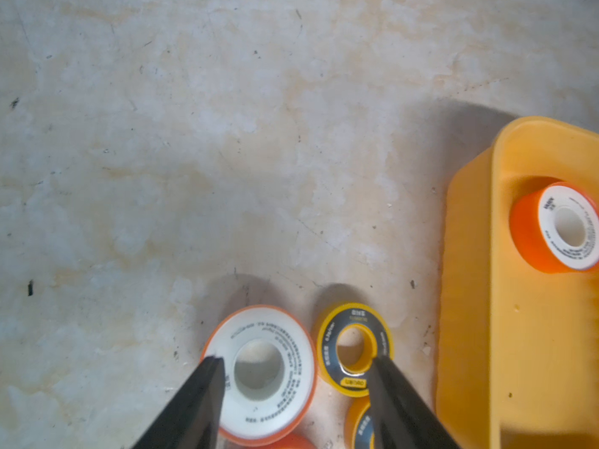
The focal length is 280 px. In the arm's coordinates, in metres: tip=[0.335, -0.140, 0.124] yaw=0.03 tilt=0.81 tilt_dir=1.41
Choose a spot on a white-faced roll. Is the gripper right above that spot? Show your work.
White-faced roll: at (262, 342)
Going straight down, the gripper lands at: (276, 340)
Offset right in the image ≈ -0.007 m
Offset up in the image ≈ -0.003 m
Image right, in the arm's axes = (cos(yaw), sin(yaw)) = (cos(0.03), sin(0.03)) = (1.000, 0.030)
Image up, in the arm's axes = (-sin(yaw), cos(yaw)) = (-0.030, 1.000)
Move = offset right × image right + offset up × image up = -0.007 × (1.000, 0.030) + (-0.003) × (-0.030, 1.000) = (-0.007, -0.003) m
New position = tip + move = (0.335, -0.140) + (-0.007, -0.003) = (0.328, -0.143) m
Length of the move = √((-0.007)² + (-0.003)²) = 0.008 m
Lined up (within 0.02 m)? 0.008 < 0.02, so yes
